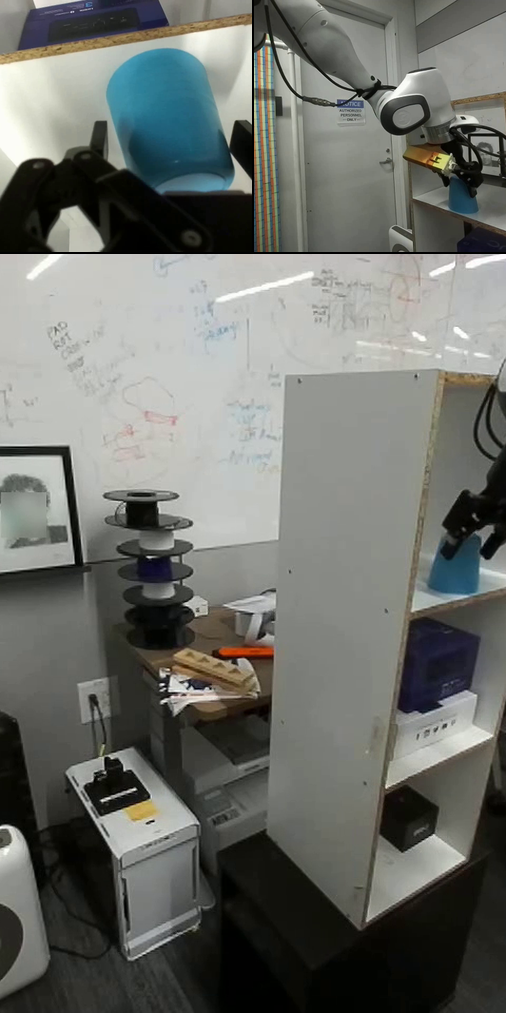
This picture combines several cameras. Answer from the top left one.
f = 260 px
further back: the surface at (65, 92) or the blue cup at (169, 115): the surface at (65, 92)
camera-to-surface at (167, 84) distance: 164 mm
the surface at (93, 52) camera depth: 175 mm
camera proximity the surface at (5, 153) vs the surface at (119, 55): the surface at (119, 55)
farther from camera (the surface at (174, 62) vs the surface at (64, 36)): the surface at (64, 36)
